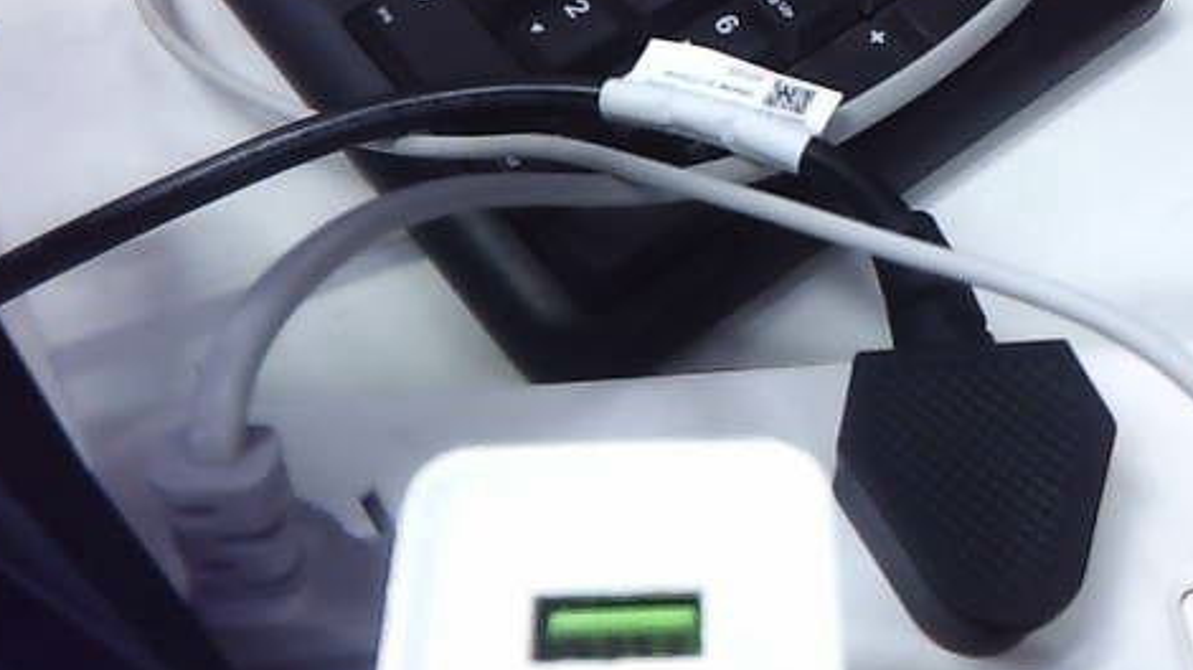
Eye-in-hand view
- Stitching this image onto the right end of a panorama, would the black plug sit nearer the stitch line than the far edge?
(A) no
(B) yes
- A
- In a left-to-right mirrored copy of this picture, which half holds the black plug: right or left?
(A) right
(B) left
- B
